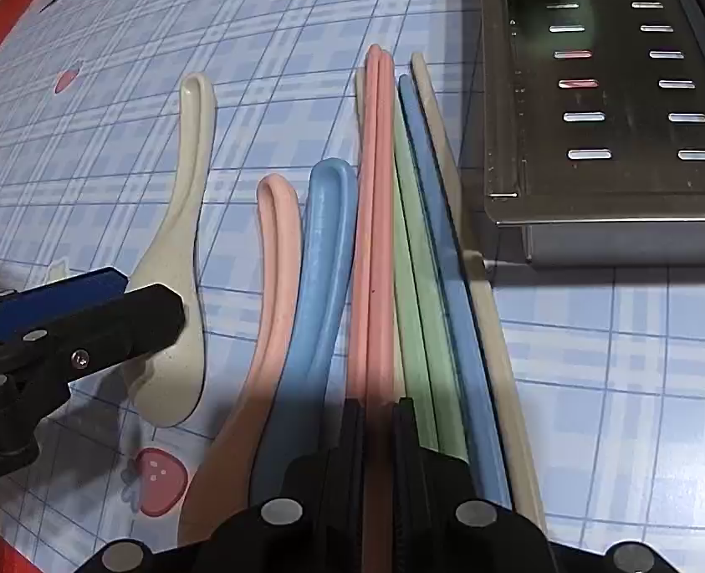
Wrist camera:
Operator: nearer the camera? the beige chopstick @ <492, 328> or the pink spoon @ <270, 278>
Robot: The beige chopstick.
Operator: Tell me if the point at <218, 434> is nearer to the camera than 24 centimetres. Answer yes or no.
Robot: Yes.
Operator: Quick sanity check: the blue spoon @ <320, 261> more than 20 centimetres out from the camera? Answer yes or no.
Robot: No.
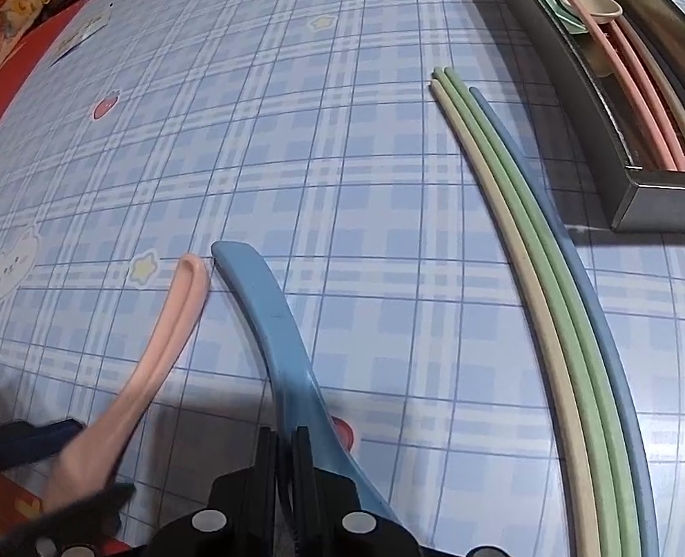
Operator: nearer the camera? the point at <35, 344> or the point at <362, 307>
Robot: The point at <362, 307>.
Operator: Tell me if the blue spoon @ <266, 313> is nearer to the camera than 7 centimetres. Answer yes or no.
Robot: No.
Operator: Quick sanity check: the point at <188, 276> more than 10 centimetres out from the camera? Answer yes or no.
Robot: Yes.
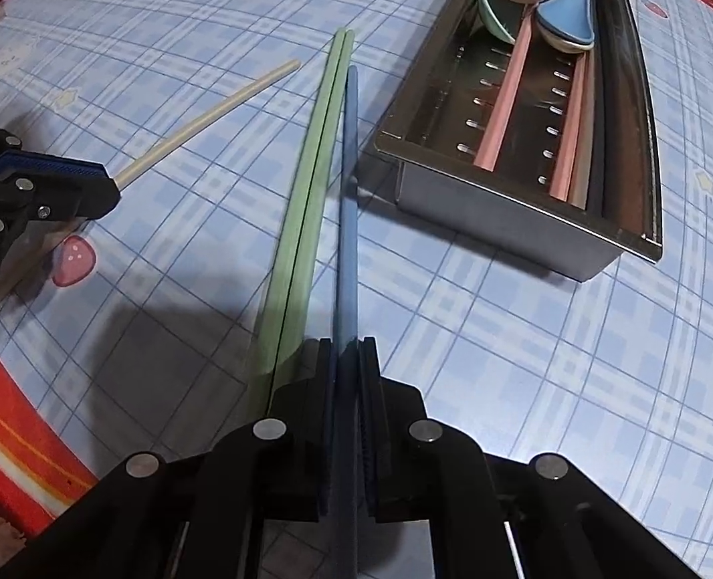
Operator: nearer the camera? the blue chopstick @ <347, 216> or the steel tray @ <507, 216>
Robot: The steel tray.
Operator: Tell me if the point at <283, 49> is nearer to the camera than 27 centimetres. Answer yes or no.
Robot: Yes.
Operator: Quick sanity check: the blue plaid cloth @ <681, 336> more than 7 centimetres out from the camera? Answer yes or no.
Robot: Yes.
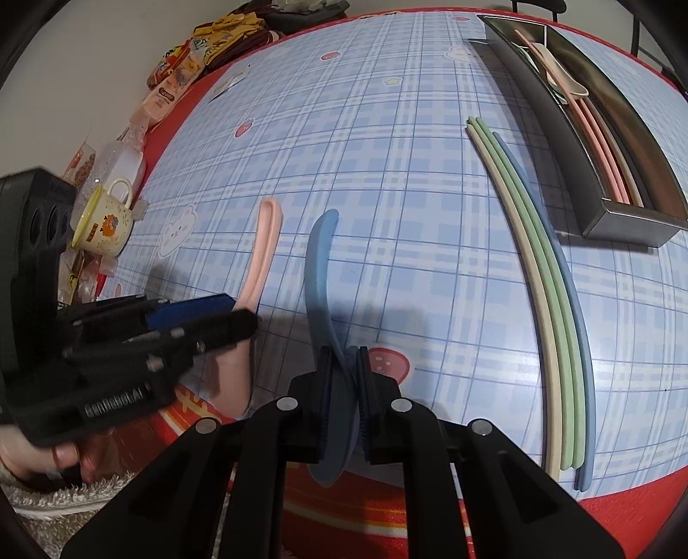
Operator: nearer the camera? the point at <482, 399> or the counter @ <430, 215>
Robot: The point at <482, 399>.
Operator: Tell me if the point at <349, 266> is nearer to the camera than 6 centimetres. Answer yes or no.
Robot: No.
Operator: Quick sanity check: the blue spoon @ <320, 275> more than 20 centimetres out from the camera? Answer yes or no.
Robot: No.
